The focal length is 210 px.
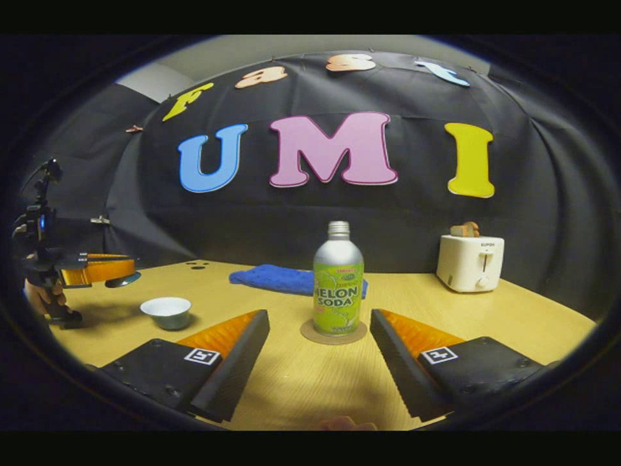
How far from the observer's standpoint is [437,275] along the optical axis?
1.729ft

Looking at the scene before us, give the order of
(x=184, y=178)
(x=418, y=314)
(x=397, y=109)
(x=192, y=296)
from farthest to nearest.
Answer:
1. (x=184, y=178)
2. (x=397, y=109)
3. (x=192, y=296)
4. (x=418, y=314)

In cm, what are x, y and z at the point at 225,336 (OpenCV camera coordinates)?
(-5.3, 7.0, 10.3)

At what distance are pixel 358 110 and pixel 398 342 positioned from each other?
64.3 centimetres

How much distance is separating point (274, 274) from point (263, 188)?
0.968 feet

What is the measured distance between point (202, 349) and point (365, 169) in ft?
1.858

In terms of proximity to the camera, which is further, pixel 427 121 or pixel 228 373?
pixel 427 121

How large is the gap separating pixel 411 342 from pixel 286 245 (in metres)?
0.567

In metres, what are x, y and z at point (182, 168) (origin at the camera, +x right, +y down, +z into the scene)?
(-0.475, -0.271, 0.615)

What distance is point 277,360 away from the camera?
0.206 meters

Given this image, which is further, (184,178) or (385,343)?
(184,178)

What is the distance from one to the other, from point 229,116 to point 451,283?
35.69 inches

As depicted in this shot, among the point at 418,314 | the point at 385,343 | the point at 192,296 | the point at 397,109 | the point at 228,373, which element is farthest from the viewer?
the point at 397,109

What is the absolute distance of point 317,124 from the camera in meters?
0.536

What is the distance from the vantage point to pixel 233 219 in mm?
662

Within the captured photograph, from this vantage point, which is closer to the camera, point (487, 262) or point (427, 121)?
point (487, 262)

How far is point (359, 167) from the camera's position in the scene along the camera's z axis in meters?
0.533

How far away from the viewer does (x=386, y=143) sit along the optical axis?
502 millimetres

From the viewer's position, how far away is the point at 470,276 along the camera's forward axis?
0.349 metres

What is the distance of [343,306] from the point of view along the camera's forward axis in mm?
251

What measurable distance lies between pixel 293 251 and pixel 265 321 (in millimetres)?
501

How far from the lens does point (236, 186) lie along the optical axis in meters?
0.632

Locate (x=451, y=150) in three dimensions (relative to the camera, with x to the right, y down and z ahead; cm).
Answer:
(40.7, -28.0, 45.1)
